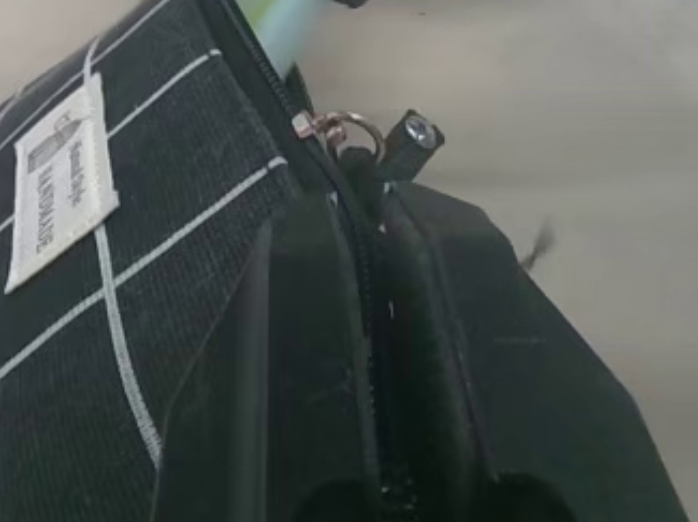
(1) Distance between the point at x=190, y=445 and the point at x=258, y=280 please
(in mm)
Solution: 16
(2) Distance between the point at x=559, y=127 and the point at x=424, y=95 please
(in mm)
Solution: 46
(3) Distance between the point at x=333, y=123 and the point at x=84, y=490 please
(in mm)
Solution: 78
(4) Estimate how far from the lens the point at x=424, y=95 is. (in mm)
Solution: 283
(5) Is the distance from the camera to the point at x=84, y=490 greater than the distance to the point at x=190, y=445? Return a boolean.
Solution: true
(6) quick check: the point at x=559, y=127 or the point at x=338, y=258 closer to cam?
Solution: point at x=338, y=258
(7) how much behind the point at x=258, y=280 is the point at x=333, y=123
(in mm)
Solution: 87
